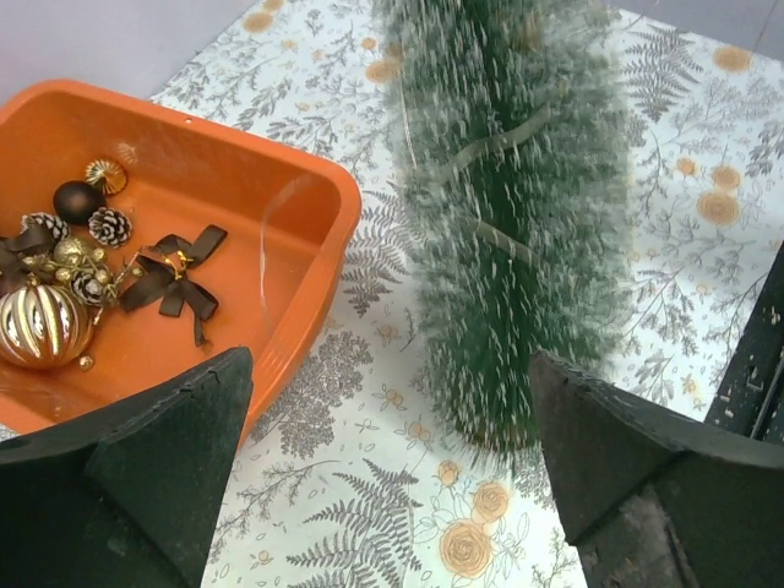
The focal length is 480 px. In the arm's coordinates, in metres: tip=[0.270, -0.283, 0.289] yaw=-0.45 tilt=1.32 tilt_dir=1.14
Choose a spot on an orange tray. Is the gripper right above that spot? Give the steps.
Orange tray: at (200, 172)
Going straight down, the gripper lands at: (415, 468)
Offset right in the picture ≈ -0.208 m
Offset up in the picture ≈ 0.270 m
Picture right, in the arm's axes = (cos(yaw), sin(yaw)) = (cos(-0.45), sin(-0.45)) = (0.900, -0.435)
Picture up, in the arm's axes = (-sin(yaw), cos(yaw)) = (0.435, 0.900)
Move = offset right · picture right + offset up · picture up = -0.208 · (0.900, -0.435) + 0.270 · (0.435, 0.900) = (-0.070, 0.333) m
Goal = tip + move = (0.270, -0.283) + (-0.070, 0.333) = (0.200, 0.050) m
Distance to move = √((-0.070)² + 0.333²) = 0.340 m
Lined up (within 0.02 m)? 0.340 ≥ 0.02, so no
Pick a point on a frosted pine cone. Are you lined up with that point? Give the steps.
Frosted pine cone: at (110, 227)
Going straight down, the gripper lands at: (415, 468)
Offset right in the picture ≈ -0.300 m
Offset up in the picture ≈ 0.221 m
Picture right, in the arm's axes = (cos(yaw), sin(yaw)) = (cos(-0.45), sin(-0.45)) = (0.900, -0.435)
Picture up, in the arm's axes = (-sin(yaw), cos(yaw)) = (0.435, 0.900)
Move = offset right · picture right + offset up · picture up = -0.300 · (0.900, -0.435) + 0.221 · (0.435, 0.900) = (-0.174, 0.329) m
Goal = tip + move = (0.270, -0.283) + (-0.174, 0.329) = (0.096, 0.046) m
Distance to move = √((-0.174)² + 0.329²) = 0.372 m
Lined up (within 0.02 m)? 0.372 ≥ 0.02, so no
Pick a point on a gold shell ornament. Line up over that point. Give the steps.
Gold shell ornament: at (44, 321)
Going straight down, the gripper lands at: (415, 468)
Offset right in the picture ≈ -0.309 m
Offset up in the picture ≈ 0.107 m
Picture right, in the arm's axes = (cos(yaw), sin(yaw)) = (cos(-0.45), sin(-0.45)) = (0.900, -0.435)
Picture up, in the arm's axes = (-sin(yaw), cos(yaw)) = (0.435, 0.900)
Move = offset right · picture right + offset up · picture up = -0.309 · (0.900, -0.435) + 0.107 · (0.435, 0.900) = (-0.232, 0.231) m
Goal = tip + move = (0.270, -0.283) + (-0.232, 0.231) = (0.038, -0.052) m
Distance to move = √((-0.232)² + 0.231²) = 0.327 m
Lined up already (within 0.02 m)? 0.327 ≥ 0.02, so no
